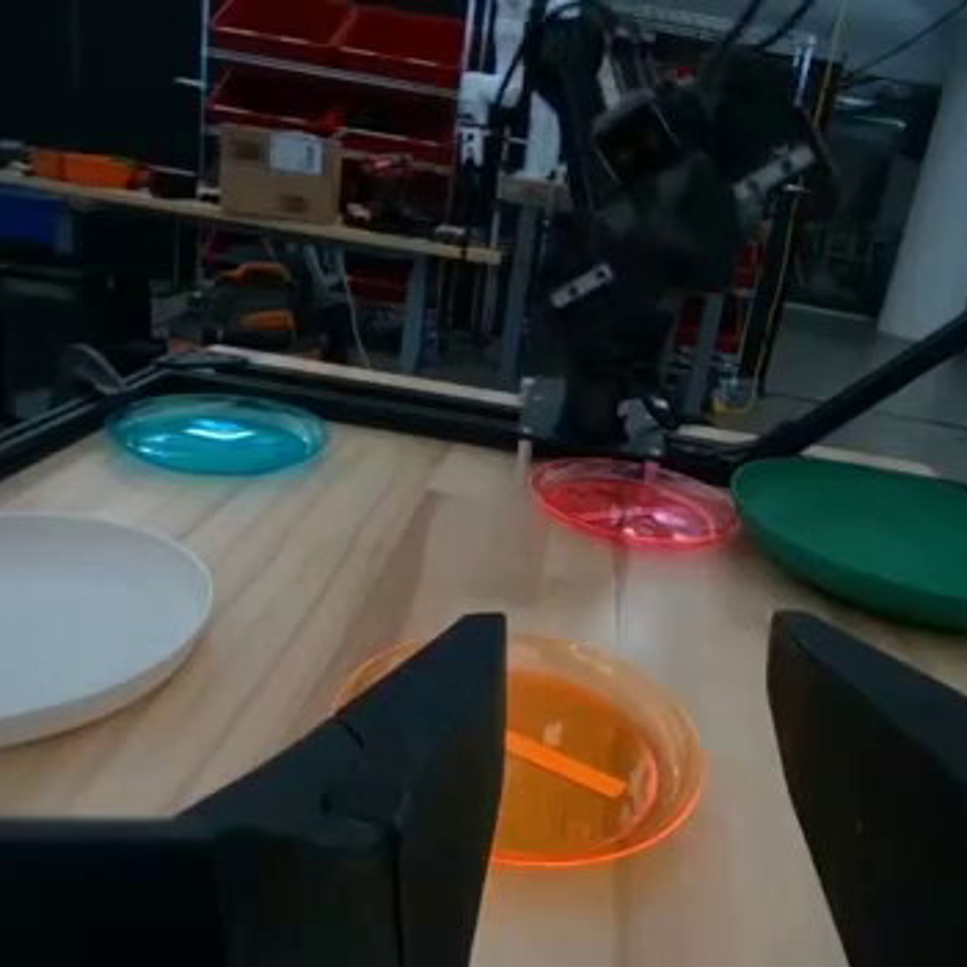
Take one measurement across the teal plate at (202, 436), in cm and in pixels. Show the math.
True size ≈ 15.1 cm
Edge pixels: (108, 427), (325, 442)
Size in the image = √((325 − 108)² + (442 − 427)²) = 218 px
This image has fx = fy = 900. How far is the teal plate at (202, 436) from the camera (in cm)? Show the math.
Distance = focal length × true size ÷ size in the image = 900 × 15.1 ÷ 218 = 62.3 cm
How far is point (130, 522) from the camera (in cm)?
51.7
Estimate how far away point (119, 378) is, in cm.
69.5
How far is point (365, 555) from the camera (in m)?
0.532
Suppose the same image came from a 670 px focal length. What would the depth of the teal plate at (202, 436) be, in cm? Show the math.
Distance = focal length × true size ÷ size in the image = 670 × 15.1 ÷ 218 = 46.4 cm
